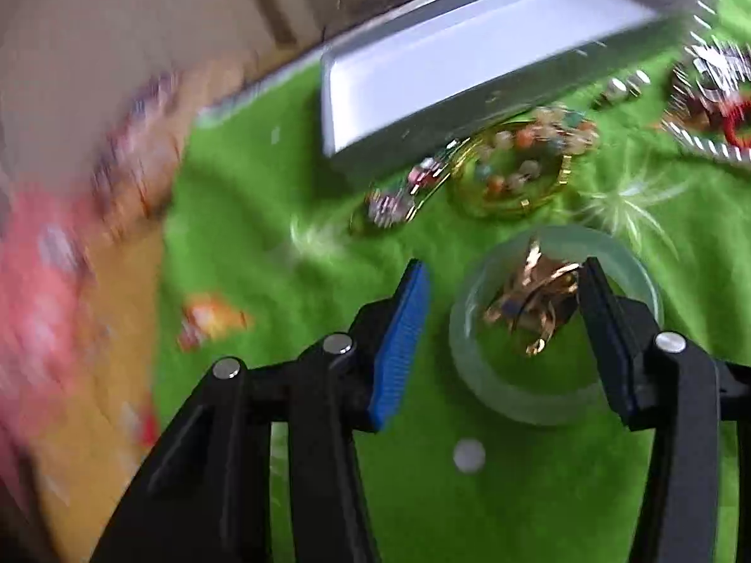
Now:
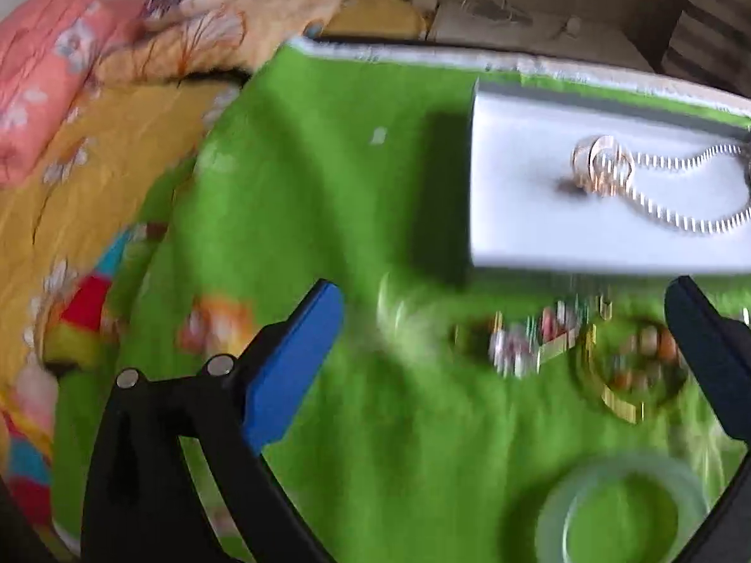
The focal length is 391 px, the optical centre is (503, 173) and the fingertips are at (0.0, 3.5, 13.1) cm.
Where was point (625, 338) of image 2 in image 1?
[485, 150]
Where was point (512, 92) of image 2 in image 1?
[361, 43]
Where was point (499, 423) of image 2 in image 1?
[399, 268]
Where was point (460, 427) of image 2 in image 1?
[369, 286]
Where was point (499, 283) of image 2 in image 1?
[374, 169]
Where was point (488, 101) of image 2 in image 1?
[344, 60]
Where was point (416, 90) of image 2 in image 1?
[295, 91]
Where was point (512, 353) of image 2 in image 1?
[386, 205]
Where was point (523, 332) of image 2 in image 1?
[396, 189]
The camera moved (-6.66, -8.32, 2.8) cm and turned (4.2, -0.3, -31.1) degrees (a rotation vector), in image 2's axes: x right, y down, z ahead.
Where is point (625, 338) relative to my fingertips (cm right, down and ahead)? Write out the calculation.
Same point in image 1: (485, 150)
Lens distortion: too large to triangulate
Depth ≈ 17.9 cm
Right of the camera ≈ 6.2 cm
Down from the camera ≈ 8.4 cm
From the fingertips = (right, down, depth) - fingertips = (6.2, 8.4, 17.9) - (0.0, 3.5, 13.1) = (6.2, 4.9, 4.8) cm
If I closed now, would that point be between the fingertips? no
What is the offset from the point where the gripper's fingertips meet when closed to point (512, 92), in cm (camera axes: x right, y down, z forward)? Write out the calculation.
Same point in image 1: (361, 43)
Lens distortion: too large to triangulate
Depth ≈ 30.5 cm
Right of the camera = (x - centre x) * depth / focal length = (512 - 503) * 30.5 / 391 = 0.7 cm
Down from the camera = (y - centre y) * depth / focal length = (92 - 173) * 30.5 / 391 = -6.3 cm
From the fingertips = (right, down, depth) - fingertips = (0.7, -6.3, 30.5) - (0.0, 3.5, 13.1) = (0.7, -9.8, 17.4) cm
If I closed now, would that point be between the fingertips? no
